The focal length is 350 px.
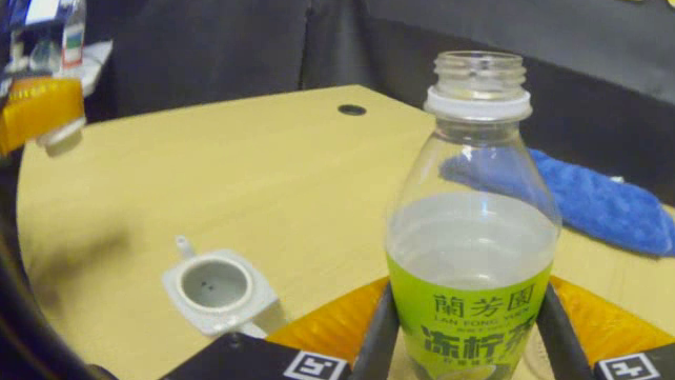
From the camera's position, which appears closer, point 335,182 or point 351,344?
point 351,344

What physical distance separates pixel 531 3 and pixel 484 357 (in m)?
0.602

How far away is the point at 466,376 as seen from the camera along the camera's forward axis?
0.398 ft

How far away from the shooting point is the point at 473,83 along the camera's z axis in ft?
0.264

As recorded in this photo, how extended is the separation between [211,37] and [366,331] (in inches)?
45.42

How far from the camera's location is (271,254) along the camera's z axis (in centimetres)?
27.2

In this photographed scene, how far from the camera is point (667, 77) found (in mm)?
309

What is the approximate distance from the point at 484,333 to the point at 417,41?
66.5 centimetres

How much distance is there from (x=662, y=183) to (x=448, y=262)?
552 millimetres

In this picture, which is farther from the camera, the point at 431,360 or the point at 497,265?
the point at 431,360

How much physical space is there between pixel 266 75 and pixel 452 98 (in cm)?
94.3

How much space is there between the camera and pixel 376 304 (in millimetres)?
121

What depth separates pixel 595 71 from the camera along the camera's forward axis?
1.302ft

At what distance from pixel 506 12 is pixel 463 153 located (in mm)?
572

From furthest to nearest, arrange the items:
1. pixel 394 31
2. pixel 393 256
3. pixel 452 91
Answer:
pixel 394 31
pixel 393 256
pixel 452 91

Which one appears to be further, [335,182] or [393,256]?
[335,182]

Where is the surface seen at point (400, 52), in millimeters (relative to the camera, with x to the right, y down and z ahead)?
(116, -325, 663)

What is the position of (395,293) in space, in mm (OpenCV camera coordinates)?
(18, 41, 117)

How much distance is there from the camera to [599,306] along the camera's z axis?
0.088 m

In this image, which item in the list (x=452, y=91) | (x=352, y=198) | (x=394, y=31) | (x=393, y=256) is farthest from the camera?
(x=394, y=31)

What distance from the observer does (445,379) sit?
0.129 meters

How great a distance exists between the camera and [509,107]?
0.079 m

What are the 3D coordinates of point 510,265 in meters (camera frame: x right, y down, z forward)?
(0.047, 0.025, 0.087)
